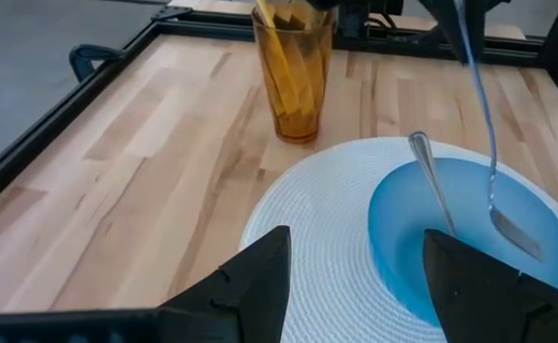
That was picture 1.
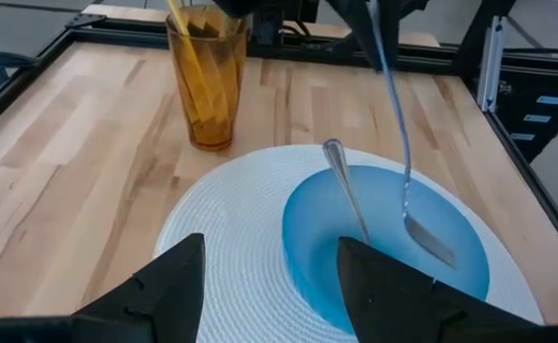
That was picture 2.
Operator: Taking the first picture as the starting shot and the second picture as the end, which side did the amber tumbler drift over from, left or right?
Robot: right
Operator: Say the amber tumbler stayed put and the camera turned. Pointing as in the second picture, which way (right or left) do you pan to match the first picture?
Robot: left
